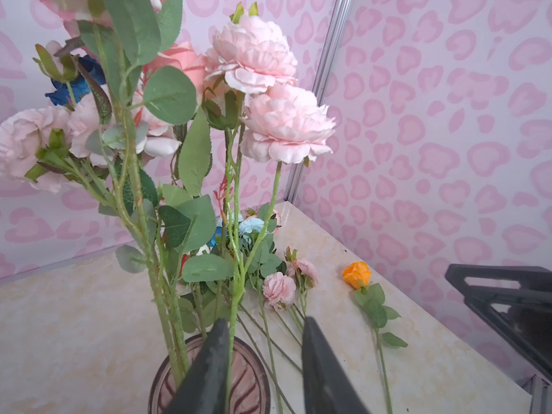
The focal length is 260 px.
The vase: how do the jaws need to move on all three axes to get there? Shift 0.3 inches to the left, 6.7 inches down and 2.6 inches forward.
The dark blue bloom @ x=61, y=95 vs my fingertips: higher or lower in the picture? In the picture, the dark blue bloom @ x=61, y=95 appears higher than the fingertips.
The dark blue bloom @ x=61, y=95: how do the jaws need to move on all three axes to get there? Shift 7.4 inches to the left, 1.9 inches up and 7.6 inches forward.
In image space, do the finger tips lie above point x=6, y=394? Yes.
